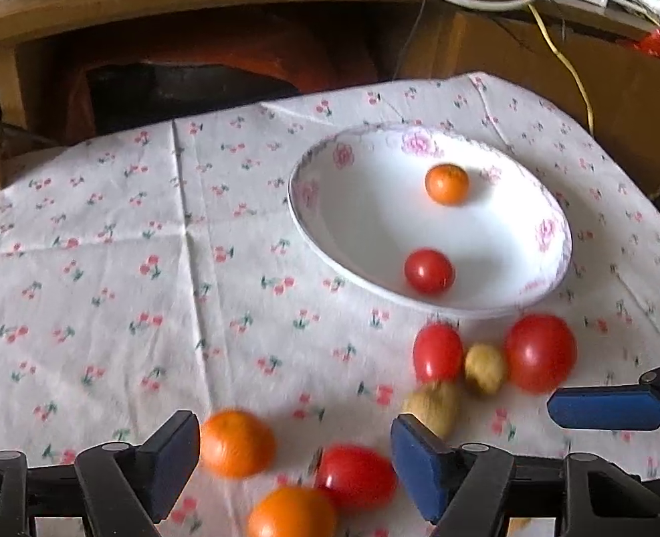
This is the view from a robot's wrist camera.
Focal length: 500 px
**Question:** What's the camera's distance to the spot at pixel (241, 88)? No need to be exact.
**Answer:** Roughly 0.47 m

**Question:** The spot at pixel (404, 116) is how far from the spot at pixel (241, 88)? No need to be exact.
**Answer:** Roughly 0.16 m

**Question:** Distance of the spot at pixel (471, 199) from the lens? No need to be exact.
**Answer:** Roughly 0.35 m

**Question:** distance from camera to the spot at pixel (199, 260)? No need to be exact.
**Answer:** Roughly 0.30 m

